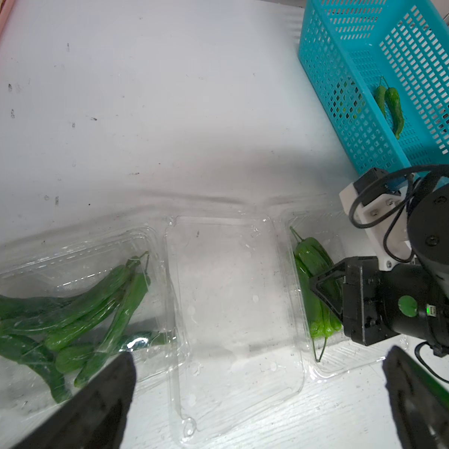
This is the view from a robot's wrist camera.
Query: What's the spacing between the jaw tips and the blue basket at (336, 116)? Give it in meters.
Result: 0.395 meters, roughly.
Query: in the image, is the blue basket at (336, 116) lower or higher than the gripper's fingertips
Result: In the image, the blue basket at (336, 116) appears higher than the gripper's fingertips.
